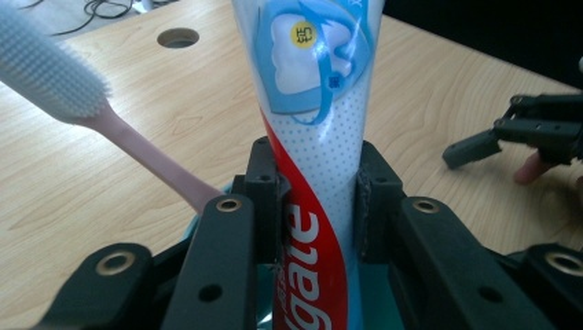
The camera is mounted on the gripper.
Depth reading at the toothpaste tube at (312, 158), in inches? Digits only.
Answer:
3.1
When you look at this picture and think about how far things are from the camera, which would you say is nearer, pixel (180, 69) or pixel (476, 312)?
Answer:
pixel (476, 312)
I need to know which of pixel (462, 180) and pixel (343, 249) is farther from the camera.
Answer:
pixel (462, 180)
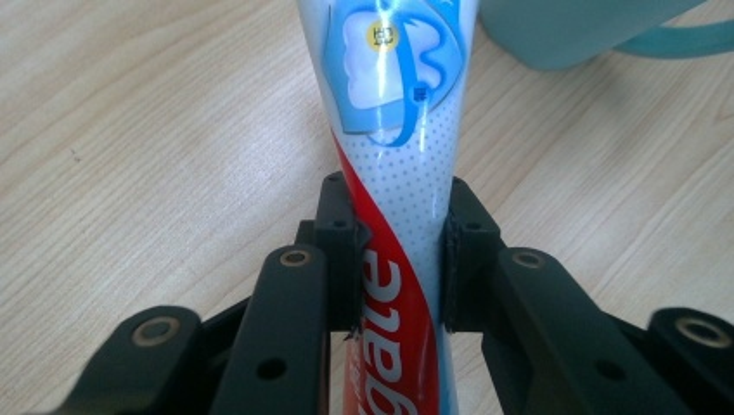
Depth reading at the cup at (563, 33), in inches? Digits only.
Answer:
6.2
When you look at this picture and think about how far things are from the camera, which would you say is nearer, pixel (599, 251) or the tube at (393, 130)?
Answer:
tube at (393, 130)
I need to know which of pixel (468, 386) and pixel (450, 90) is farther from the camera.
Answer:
pixel (468, 386)
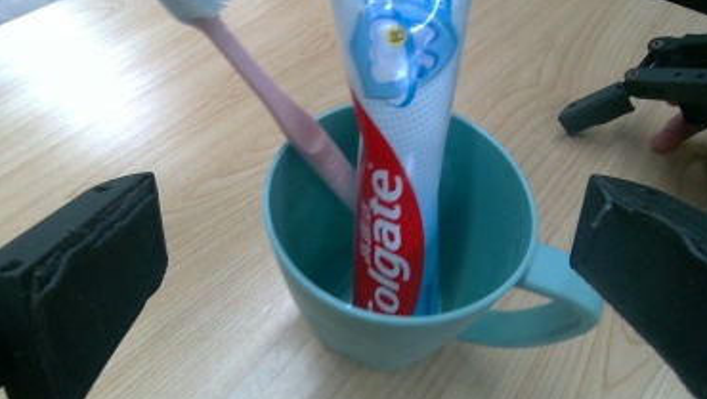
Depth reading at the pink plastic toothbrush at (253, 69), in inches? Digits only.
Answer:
4.8
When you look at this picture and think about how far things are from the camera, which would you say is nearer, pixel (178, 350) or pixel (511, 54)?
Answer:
pixel (178, 350)
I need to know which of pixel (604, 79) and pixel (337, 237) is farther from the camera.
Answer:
pixel (604, 79)
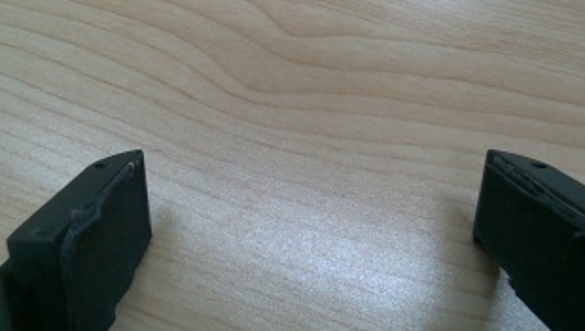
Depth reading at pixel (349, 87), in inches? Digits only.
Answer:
4.9
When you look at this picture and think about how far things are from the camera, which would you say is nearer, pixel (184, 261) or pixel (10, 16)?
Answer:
pixel (184, 261)
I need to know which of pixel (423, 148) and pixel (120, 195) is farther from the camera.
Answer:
pixel (423, 148)
